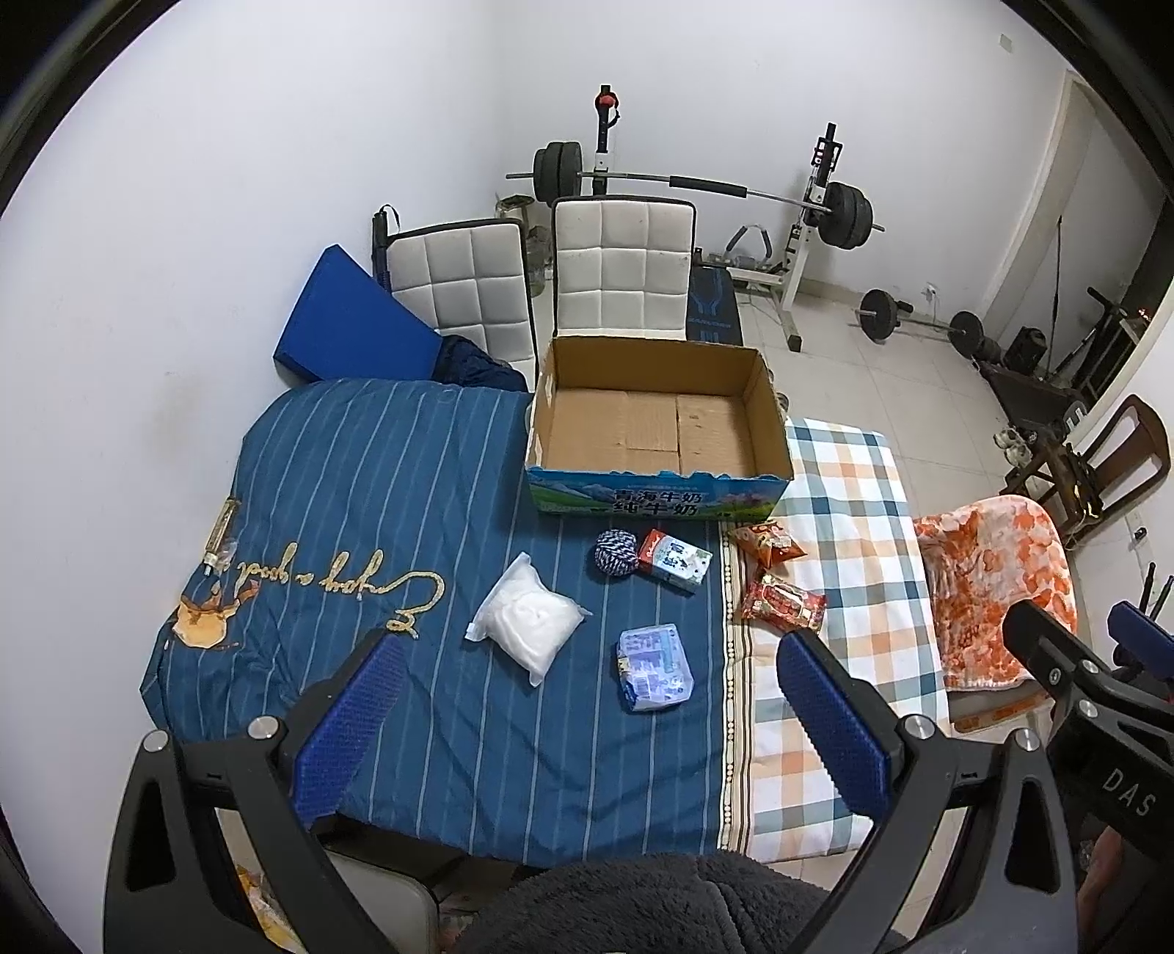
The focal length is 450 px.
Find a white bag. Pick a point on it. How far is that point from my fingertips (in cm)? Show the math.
Where the fingertips would meet: at (586, 618), depth ≈ 13.1 cm
White bag: at (523, 617), depth ≈ 55.8 cm
Ahead = object depth − fingertip depth = 55.8 − 13.1 = 42.7 cm
Right of the fingertips ≈ -8.1 cm
Down from the fingertips ≈ 11.3 cm
Total distance = √(ahead² + right² + down²) = √(42.7² + (-8.1)² + 11.3²) = 44.9 cm
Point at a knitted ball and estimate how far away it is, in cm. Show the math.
Pixel: (617, 544)
Edge pixels: (615, 529), (615, 577)
Size in pixels = 577 − 529 = 48 px
True size ≈ 6.7 cm
Depth = focal length × true size ÷ size in pixels = 450 × 6.7 ÷ 48 = 62.8 cm
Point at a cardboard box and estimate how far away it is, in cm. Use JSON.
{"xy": [637, 425], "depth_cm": 78.5}
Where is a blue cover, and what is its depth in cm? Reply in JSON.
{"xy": [409, 475], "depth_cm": 72.1}
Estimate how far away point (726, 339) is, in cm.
180.1
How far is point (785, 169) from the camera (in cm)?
174.4
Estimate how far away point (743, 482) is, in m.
0.591
